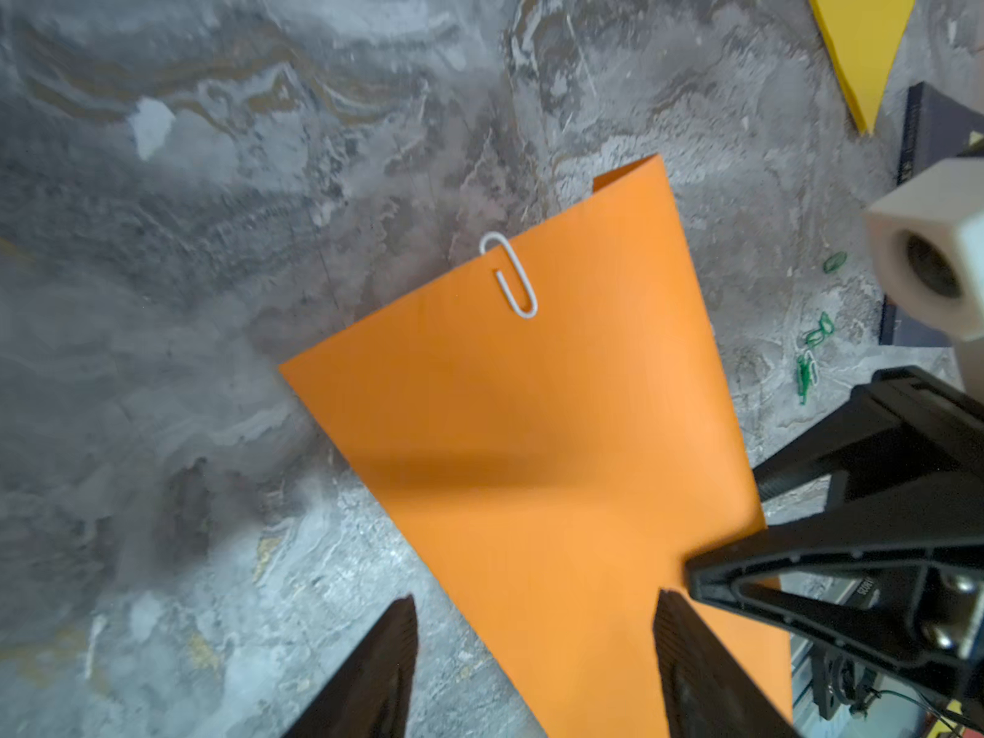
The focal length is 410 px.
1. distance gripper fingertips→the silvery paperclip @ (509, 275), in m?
0.07 m
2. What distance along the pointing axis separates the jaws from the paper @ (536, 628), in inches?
1 in
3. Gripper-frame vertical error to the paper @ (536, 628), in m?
down by 0.04 m
